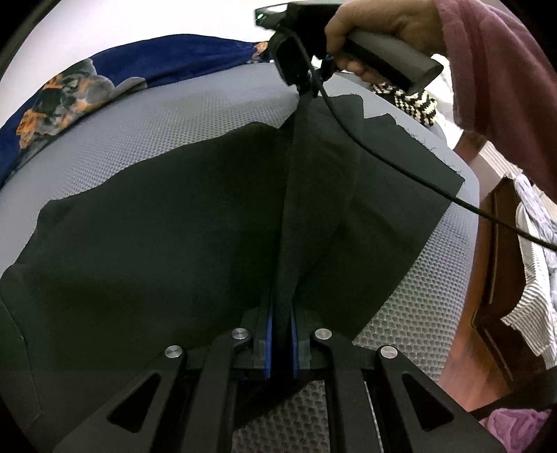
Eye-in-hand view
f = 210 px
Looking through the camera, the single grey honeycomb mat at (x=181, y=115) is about 23.4 centimetres away.
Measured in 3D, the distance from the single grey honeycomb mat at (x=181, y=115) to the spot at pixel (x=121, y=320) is 25.5 centimetres.
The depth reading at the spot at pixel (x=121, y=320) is 9.8 centimetres.
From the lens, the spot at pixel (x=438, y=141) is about 34.7 centimetres away.
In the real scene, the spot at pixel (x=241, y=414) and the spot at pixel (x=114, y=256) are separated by 12.8 centimetres, point to point.
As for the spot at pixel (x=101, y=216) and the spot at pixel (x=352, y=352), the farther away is the spot at pixel (x=101, y=216).
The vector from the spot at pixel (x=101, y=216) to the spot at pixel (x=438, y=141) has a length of 57.7 centimetres.
